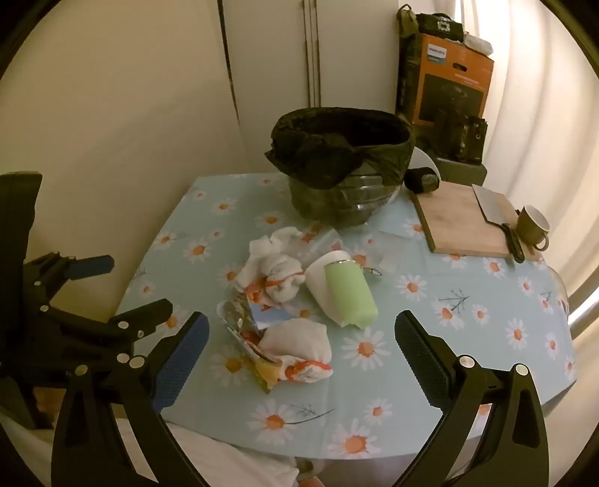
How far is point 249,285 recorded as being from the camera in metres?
0.31

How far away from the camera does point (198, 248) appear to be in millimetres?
427

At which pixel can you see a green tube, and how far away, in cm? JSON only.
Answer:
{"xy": [347, 295], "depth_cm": 27.6}

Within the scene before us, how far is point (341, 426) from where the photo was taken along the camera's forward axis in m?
0.22

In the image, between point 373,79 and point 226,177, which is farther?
point 373,79

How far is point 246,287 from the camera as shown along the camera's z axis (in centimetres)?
31.1

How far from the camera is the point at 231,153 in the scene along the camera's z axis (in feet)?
2.96

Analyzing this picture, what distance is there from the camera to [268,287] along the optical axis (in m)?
0.30

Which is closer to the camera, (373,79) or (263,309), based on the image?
(263,309)

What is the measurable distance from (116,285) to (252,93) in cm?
130.8

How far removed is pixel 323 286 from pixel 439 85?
116.3cm

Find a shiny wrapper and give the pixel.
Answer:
(243, 333)

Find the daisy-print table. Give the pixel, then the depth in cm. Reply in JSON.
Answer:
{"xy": [409, 381], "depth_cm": 24.6}

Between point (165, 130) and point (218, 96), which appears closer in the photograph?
point (165, 130)

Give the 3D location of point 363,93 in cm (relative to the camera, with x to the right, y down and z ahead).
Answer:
(38.6, -92.2, 109.9)

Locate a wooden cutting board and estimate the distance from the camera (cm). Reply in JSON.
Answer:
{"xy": [464, 221], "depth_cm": 41.3}

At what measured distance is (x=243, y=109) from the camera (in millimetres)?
1247

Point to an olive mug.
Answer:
(533, 224)

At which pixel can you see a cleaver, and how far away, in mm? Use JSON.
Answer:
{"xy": [493, 209], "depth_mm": 431}

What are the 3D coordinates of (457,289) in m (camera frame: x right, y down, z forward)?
(0.277, 0.071, 0.328)

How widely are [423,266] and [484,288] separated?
138mm

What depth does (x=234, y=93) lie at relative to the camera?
1.16 m

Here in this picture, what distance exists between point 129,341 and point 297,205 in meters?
0.36
